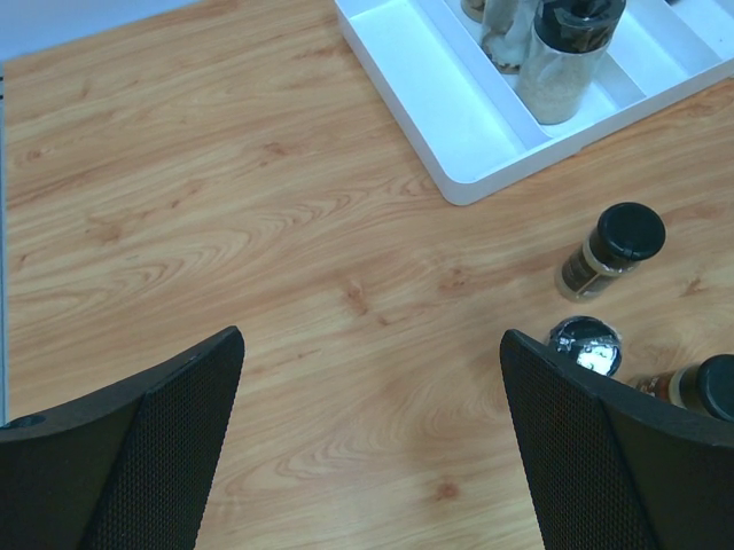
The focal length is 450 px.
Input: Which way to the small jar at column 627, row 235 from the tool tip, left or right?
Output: right
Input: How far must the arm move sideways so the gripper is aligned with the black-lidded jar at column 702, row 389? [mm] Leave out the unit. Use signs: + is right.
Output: +186
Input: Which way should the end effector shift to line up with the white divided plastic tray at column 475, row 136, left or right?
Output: right
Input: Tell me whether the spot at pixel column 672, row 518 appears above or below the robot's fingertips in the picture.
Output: below
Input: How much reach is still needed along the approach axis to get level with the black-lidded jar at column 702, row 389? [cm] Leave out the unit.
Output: 3
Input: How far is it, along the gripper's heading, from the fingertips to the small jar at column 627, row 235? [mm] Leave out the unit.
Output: 123
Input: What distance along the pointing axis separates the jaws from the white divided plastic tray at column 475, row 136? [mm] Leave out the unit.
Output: 304
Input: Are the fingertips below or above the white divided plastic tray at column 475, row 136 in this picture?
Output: below
